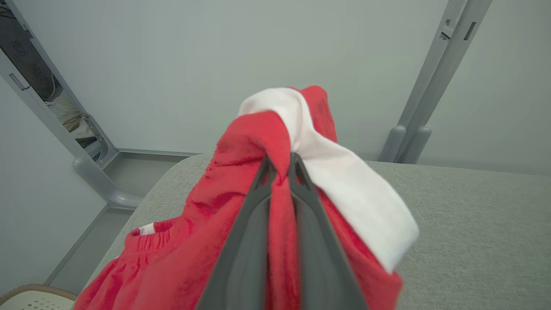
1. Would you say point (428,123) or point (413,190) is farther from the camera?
point (428,123)
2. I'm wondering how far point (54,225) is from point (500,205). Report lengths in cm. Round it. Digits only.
85
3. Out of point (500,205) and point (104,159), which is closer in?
point (500,205)
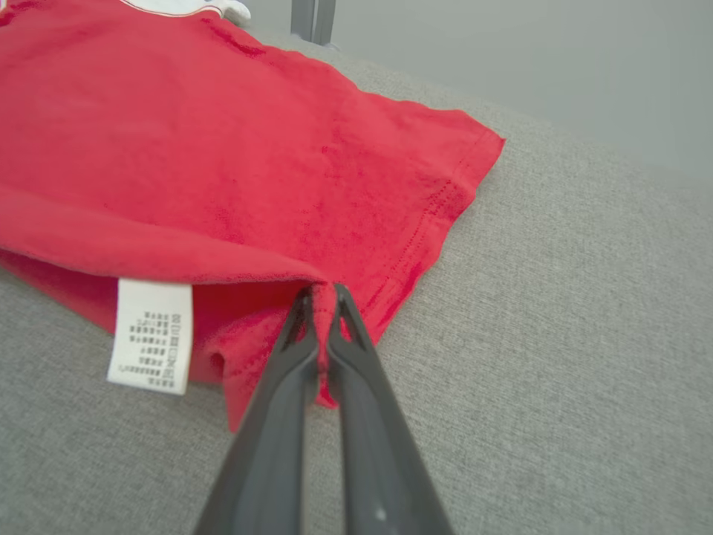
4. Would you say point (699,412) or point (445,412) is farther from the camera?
point (699,412)
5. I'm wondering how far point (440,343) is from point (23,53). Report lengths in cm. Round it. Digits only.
34
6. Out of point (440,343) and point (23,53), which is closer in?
point (440,343)
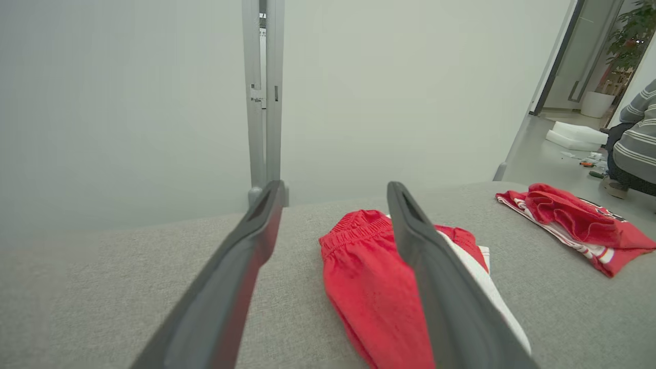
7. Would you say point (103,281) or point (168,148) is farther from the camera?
point (168,148)
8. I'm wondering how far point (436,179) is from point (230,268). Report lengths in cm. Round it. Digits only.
96
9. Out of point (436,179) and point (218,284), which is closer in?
point (218,284)
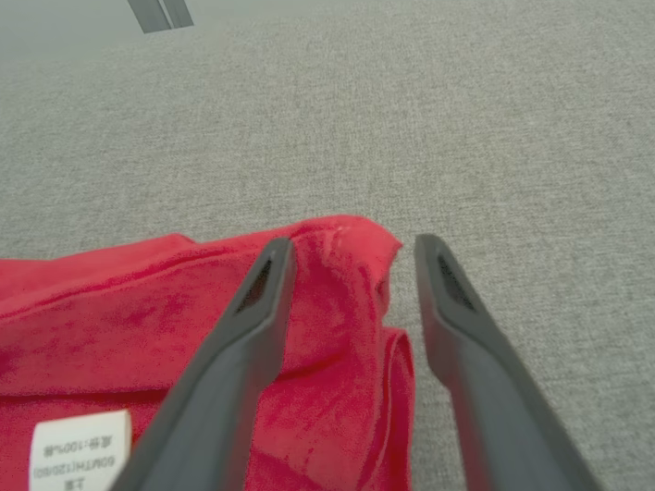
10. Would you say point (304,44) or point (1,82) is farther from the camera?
point (1,82)
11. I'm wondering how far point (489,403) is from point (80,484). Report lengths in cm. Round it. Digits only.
10
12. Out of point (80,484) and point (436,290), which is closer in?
point (436,290)
